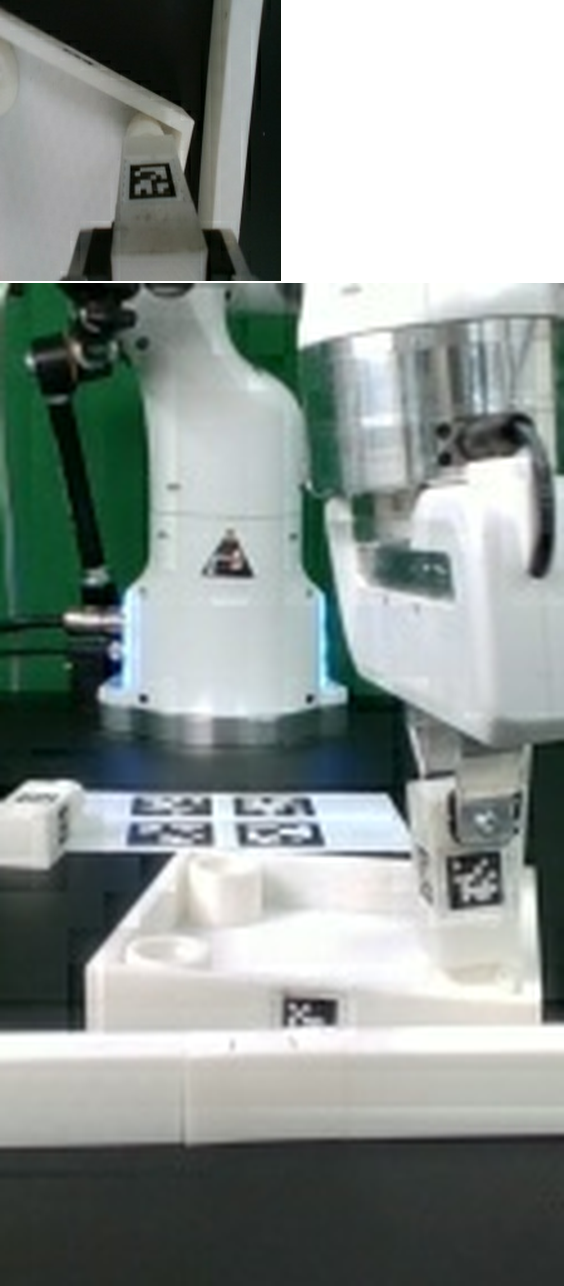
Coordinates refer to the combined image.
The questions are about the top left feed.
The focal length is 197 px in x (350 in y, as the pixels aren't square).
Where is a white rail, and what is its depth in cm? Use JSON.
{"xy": [226, 88], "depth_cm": 12.8}
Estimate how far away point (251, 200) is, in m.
0.171
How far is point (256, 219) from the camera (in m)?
0.174
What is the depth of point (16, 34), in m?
0.129
